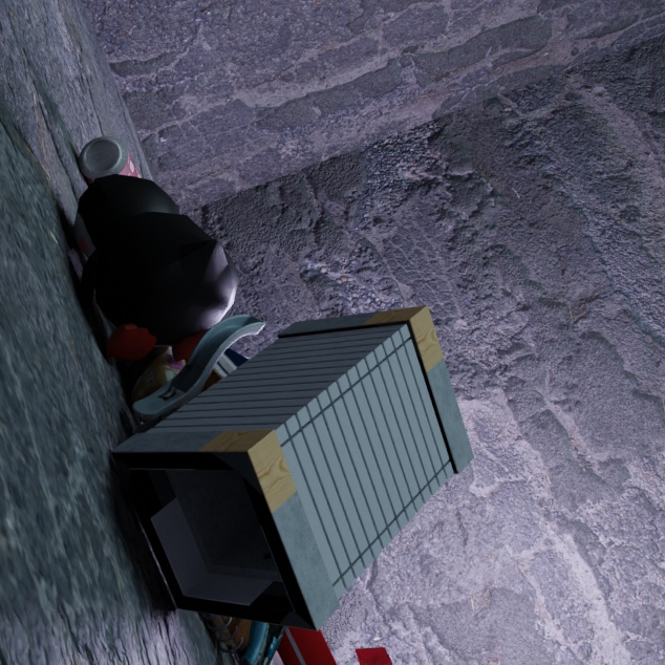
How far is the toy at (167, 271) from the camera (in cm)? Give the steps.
Edge pixels: (151, 181), (151, 345)
Physical size ≈ 15.4 cm
Size in the image = 345 − 181 = 164 px
Focal length ≈ 960 px
Depth = focal length × physical size ÷ size in the image = 960 × 15.4 ÷ 164 = 90.1 cm
